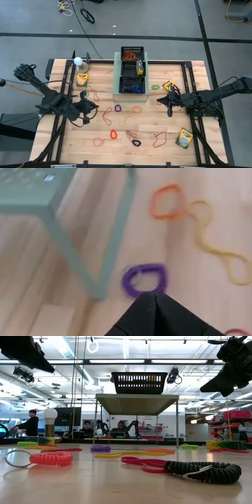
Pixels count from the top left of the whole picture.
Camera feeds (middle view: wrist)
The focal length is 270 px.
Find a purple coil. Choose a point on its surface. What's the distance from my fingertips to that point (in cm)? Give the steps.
Where the fingertips would meet: pixel (155, 306), depth ≈ 11.0 cm
Purple coil: pixel (145, 280), depth ≈ 31.8 cm
Ahead = object depth - fingertip depth = 31.8 - 11.0 = 20.8 cm
Right of the fingertips ≈ 0.7 cm
Down from the fingertips ≈ 0.6 cm
Straight-line distance = sqrt(ahead^2 + right^2 + down^2) = sqrt(20.8^2 + 0.7^2 + 0.6^2) = 20.8 cm
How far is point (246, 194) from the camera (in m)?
0.37
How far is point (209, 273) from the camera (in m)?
0.31
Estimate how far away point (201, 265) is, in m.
0.32
